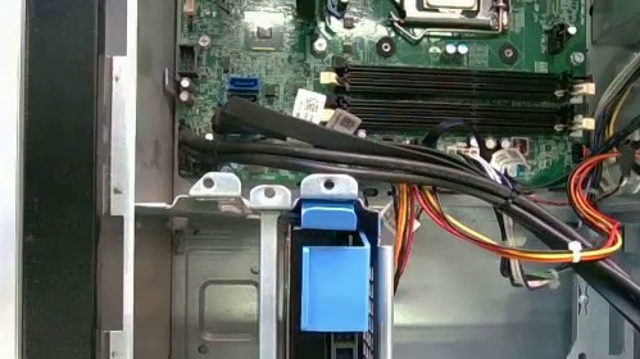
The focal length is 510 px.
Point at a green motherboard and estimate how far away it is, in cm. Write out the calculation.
Position in the image: (243, 28)
Opposite edges: (180, 23), (584, 23)
Size in pixels = 584 − 180 = 404 px
True size ≈ 24.4 cm
Distance from the camera = focal length × true size ÷ size in pixels = 510 × 24.4 ÷ 404 = 30.8 cm
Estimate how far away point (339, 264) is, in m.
0.156
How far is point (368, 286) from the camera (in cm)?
16.0
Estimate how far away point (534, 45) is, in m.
0.307
